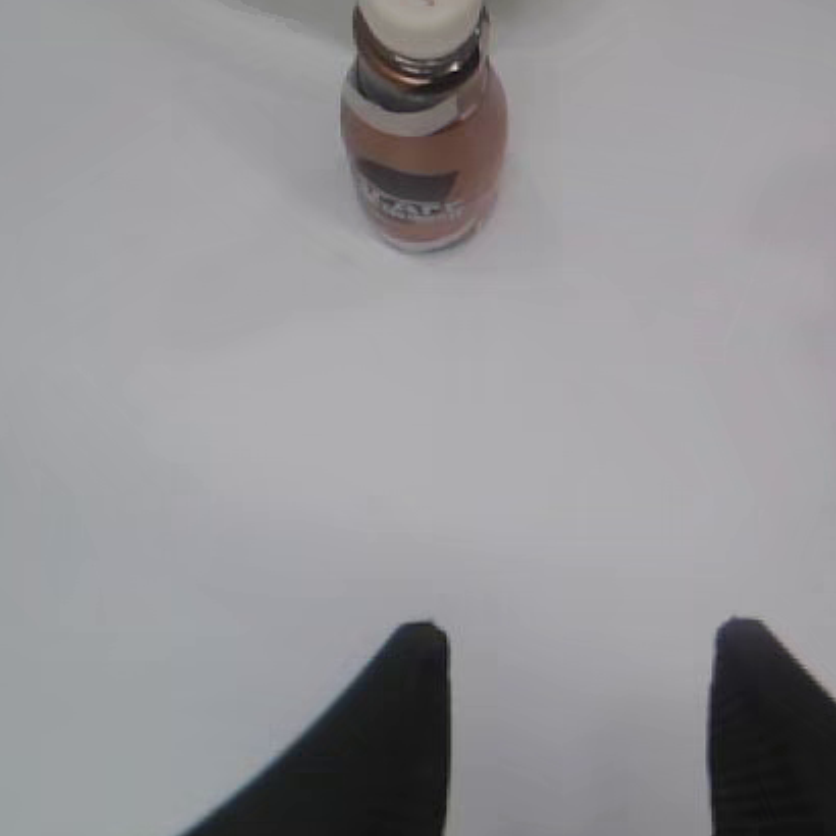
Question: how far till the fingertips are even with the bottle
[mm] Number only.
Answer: 208

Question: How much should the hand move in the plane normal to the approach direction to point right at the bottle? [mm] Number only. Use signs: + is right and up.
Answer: (-44, +56)

